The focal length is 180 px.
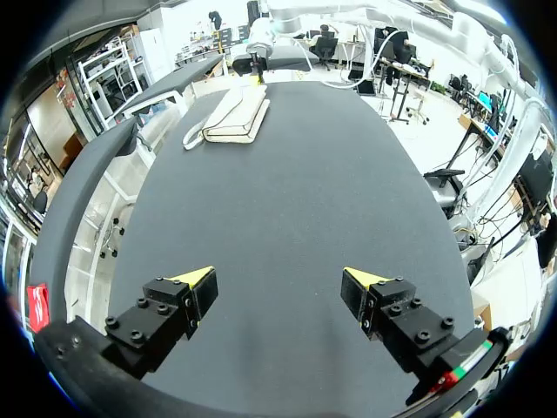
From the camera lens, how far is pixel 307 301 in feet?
0.74

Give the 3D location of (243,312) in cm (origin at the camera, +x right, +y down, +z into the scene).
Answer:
(-4.8, 14.5, 22.2)

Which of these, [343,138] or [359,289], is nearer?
[359,289]

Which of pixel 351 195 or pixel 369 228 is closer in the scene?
pixel 369 228

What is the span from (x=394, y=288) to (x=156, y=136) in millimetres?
2945

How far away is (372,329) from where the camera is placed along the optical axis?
0.216ft

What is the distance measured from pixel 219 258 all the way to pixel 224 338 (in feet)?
0.41

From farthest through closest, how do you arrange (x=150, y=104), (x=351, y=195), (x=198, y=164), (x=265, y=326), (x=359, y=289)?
(x=150, y=104) → (x=198, y=164) → (x=351, y=195) → (x=265, y=326) → (x=359, y=289)

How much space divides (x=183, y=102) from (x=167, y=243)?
130.4cm

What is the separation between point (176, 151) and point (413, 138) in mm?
2332

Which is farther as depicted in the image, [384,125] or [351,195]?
[384,125]

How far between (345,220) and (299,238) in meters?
0.08

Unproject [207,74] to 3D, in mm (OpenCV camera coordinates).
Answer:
(-1806, -3389, 3555)

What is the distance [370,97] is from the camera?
157.8cm

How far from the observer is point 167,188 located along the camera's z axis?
1.211 ft

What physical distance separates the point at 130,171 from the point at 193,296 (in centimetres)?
241.0

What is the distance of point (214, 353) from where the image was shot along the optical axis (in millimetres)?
186

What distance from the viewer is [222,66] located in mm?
3401

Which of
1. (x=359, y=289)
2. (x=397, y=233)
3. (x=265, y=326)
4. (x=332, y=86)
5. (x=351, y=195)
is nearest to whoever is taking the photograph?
(x=359, y=289)

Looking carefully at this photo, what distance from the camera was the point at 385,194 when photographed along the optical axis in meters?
0.32

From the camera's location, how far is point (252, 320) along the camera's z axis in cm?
21.5

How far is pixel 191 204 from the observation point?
33.7 cm

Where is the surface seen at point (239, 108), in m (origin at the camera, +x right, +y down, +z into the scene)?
(-0.101, -0.259, 0.427)
